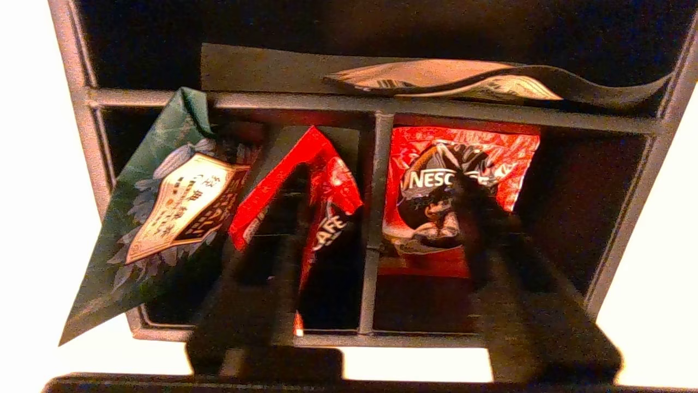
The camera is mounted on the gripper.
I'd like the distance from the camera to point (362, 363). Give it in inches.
11

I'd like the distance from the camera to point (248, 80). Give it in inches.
8

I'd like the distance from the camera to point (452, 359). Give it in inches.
11

